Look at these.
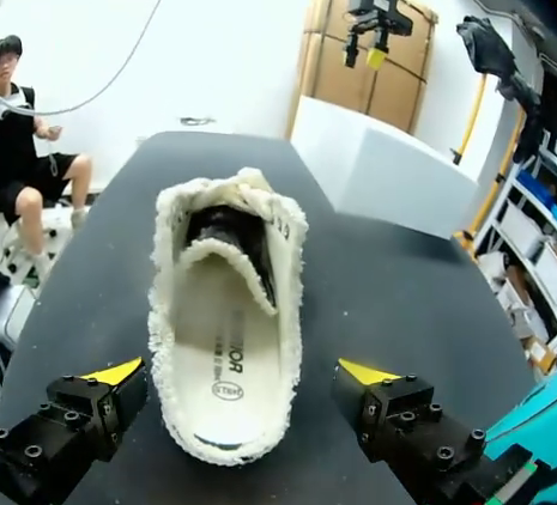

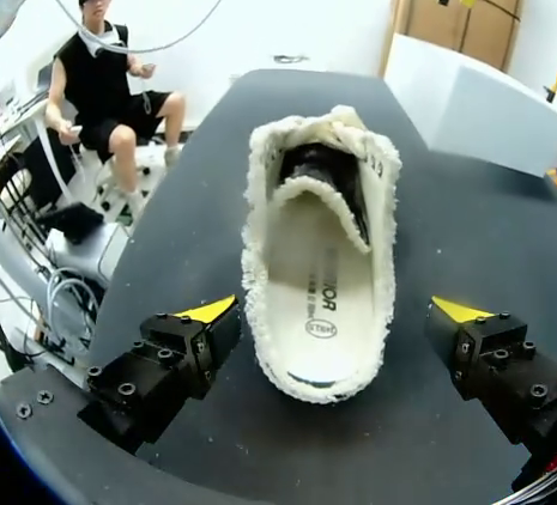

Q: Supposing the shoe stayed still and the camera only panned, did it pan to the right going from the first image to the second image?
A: no
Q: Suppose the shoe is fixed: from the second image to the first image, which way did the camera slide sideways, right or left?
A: right
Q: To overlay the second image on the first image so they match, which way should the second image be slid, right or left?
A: left
